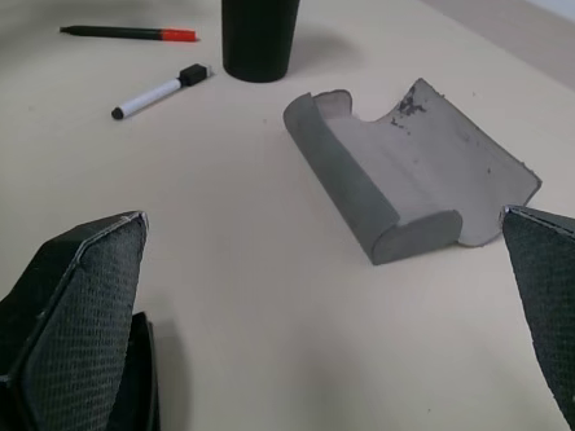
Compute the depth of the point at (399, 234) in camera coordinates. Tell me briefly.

The depth of the point at (399, 234) is 11.5 in.

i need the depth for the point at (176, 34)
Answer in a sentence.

The distance from the camera to the point at (176, 34) is 20.0 in.

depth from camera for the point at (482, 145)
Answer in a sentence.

The photo places the point at (482, 145) at a depth of 13.9 in.

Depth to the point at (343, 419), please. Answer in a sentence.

The camera is separated from the point at (343, 419) by 8.7 in.

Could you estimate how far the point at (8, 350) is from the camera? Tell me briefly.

The point at (8, 350) is at a depth of 2.3 in.

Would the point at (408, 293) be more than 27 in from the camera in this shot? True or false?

false

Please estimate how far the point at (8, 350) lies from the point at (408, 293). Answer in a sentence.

A straight line from the point at (8, 350) to the point at (408, 293) would be 9.7 in long.

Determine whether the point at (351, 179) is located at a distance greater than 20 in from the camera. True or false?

false

